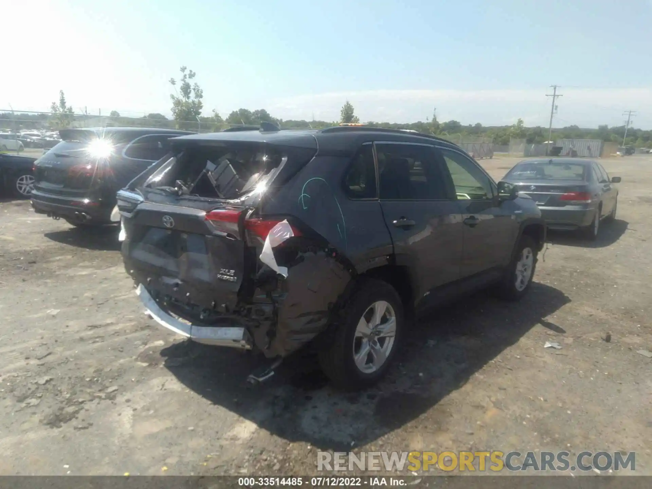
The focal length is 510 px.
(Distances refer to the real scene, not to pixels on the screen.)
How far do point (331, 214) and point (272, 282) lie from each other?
0.64 metres

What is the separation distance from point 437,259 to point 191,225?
217cm

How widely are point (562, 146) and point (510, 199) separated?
63599 mm

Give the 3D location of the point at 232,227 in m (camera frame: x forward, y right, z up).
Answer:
(3.25, -0.60, 0.11)

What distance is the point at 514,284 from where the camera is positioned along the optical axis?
19.8 ft

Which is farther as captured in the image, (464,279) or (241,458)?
(464,279)

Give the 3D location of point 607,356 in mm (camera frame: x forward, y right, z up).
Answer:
(4766, 2618, -1040)

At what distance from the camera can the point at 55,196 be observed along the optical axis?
7949mm

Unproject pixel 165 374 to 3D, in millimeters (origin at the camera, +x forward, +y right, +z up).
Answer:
(4102, -1286, -1042)

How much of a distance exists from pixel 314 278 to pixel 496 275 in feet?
9.90

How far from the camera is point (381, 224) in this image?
3871 millimetres

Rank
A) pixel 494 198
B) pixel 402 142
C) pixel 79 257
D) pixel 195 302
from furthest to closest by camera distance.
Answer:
pixel 79 257, pixel 494 198, pixel 402 142, pixel 195 302

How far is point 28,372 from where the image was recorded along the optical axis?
4039mm

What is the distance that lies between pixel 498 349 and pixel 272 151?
2.87m

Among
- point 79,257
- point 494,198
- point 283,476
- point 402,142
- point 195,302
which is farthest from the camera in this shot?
point 79,257

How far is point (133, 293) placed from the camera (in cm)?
589

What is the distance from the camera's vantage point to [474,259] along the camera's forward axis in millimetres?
5125

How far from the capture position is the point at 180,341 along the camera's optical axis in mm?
4688

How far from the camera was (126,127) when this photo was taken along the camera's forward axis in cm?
877

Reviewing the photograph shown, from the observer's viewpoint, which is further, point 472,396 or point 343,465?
point 472,396

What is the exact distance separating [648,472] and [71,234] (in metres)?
8.54

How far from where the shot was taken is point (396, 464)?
10.4 feet

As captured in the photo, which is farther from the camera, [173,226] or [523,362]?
[523,362]
